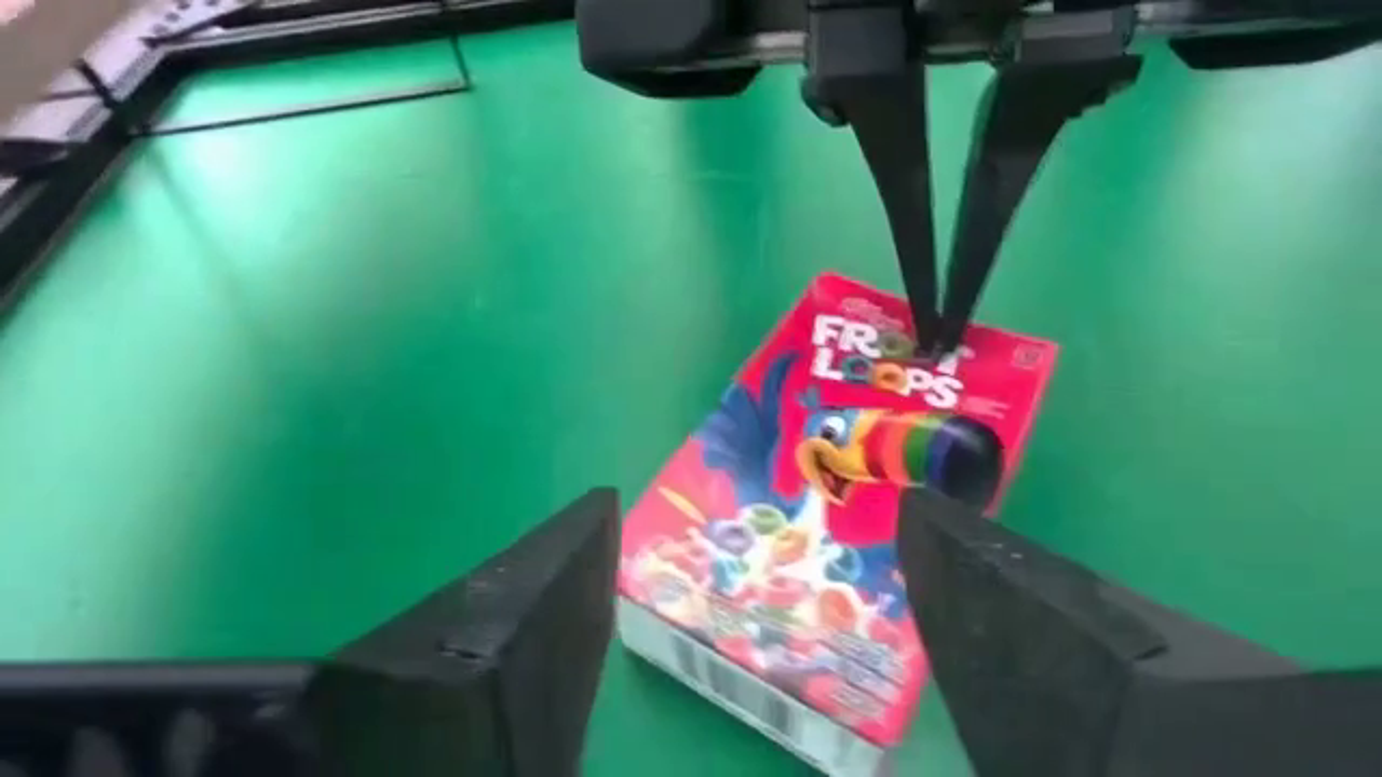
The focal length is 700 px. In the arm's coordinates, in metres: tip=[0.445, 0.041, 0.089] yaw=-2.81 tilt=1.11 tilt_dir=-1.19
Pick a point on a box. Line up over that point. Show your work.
Box: pixel (765, 611)
Spot straight below the gripper: (770, 634)
Error right in the image ≈ -0.001 m
Error up in the image ≈ 0.006 m
Image right, in the arm's axes = (cos(yaw), sin(yaw)) = (cos(-2.81), sin(-2.81)) = (-0.946, -0.326)
Image up, in the arm's axes = (-sin(yaw), cos(yaw)) = (0.326, -0.946)
Move = error right × image right + error up × image up = -0.001 × (-0.946, -0.326) + 0.006 × (0.326, -0.946) = (0.003, -0.005) m
Target = tip + move = (0.445, 0.041) + (0.003, -0.005) = (0.448, 0.036) m
Distance to move = √(0.003² + (-0.005)²) = 0.006 m
Lined up already (within 0.02 m)? 0.006 < 0.02, so yes
